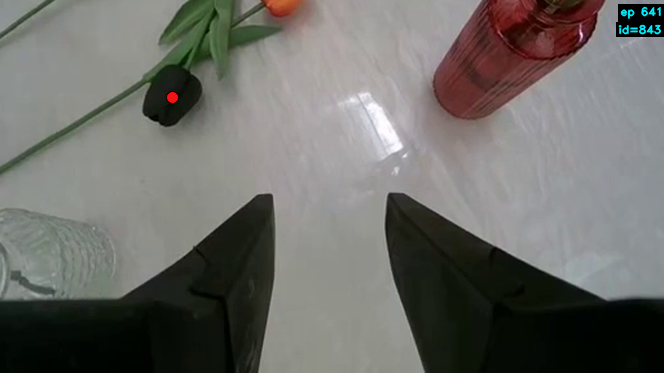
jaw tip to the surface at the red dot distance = 21 cm
